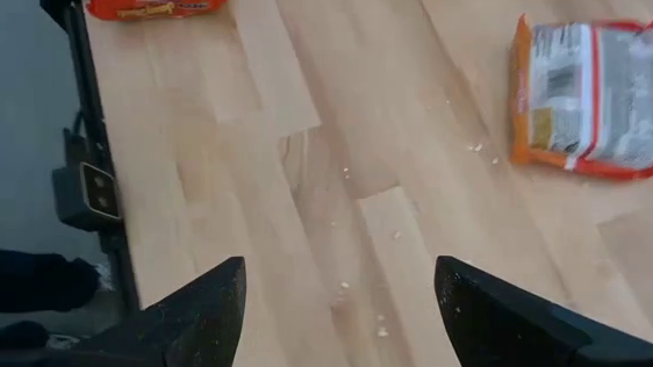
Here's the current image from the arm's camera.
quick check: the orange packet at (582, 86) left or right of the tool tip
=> Hmm, right.
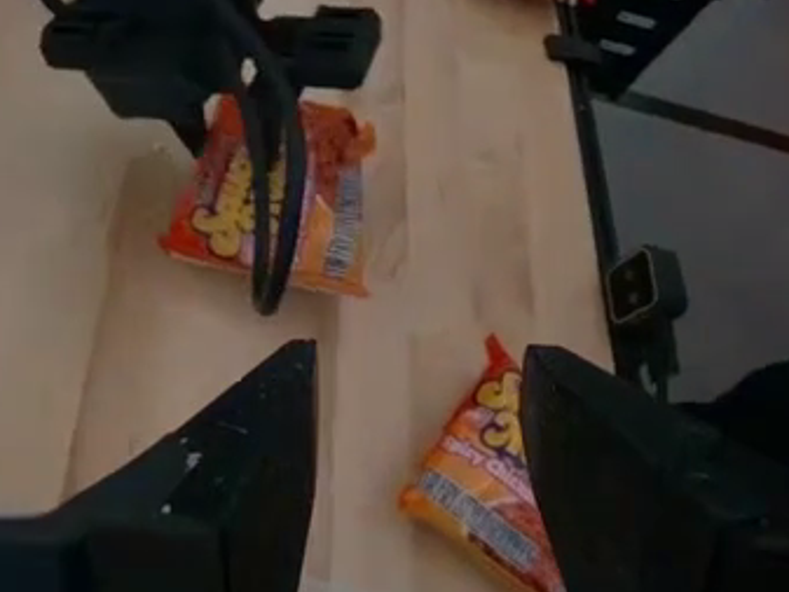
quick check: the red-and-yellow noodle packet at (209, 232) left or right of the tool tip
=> Hmm, left.
